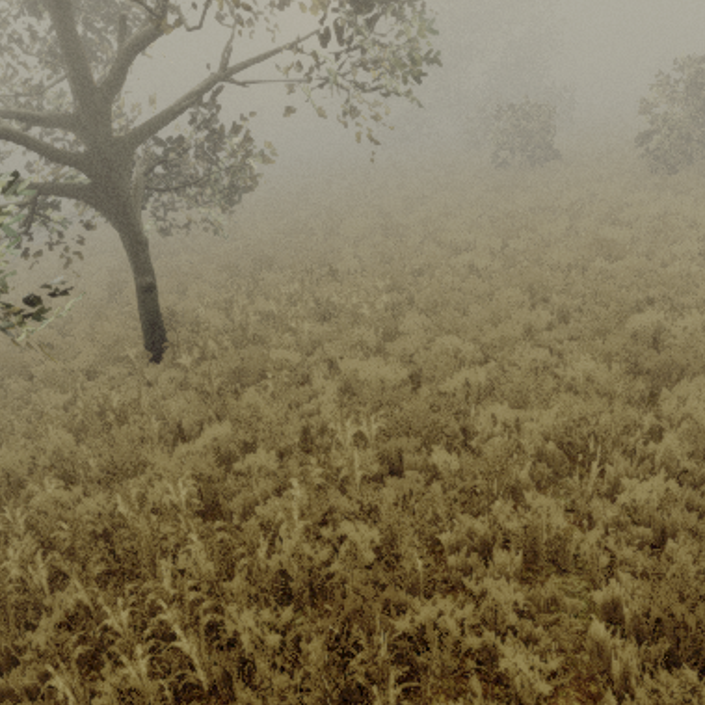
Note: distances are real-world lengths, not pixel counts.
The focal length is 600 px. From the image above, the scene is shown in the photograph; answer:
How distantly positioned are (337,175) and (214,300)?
73.6ft

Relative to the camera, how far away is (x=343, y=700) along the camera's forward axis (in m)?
4.15

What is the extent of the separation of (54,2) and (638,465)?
9.81 meters

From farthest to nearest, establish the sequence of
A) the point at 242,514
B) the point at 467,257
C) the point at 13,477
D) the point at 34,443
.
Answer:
the point at 467,257 → the point at 34,443 → the point at 13,477 → the point at 242,514

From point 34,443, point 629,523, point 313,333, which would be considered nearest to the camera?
point 629,523

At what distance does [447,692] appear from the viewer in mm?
4108

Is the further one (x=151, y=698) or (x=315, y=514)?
(x=315, y=514)

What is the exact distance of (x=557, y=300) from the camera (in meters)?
9.99

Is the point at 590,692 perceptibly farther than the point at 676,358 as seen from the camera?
No

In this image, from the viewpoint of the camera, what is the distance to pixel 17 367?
36.3 feet

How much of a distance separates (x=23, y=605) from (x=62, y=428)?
294 cm

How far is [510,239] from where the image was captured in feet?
46.1

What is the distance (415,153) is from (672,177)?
25.1 m

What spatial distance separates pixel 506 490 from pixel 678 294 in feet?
17.6

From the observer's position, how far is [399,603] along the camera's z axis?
185 inches

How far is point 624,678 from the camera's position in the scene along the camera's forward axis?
3871mm

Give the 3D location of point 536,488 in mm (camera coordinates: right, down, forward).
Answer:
(1794, 1336, 5934)

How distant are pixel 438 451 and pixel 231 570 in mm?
2331

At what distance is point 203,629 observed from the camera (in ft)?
13.9

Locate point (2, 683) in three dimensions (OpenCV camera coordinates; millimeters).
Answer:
(-2715, 2567, 4446)

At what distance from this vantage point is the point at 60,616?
502cm

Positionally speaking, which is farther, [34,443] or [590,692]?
[34,443]
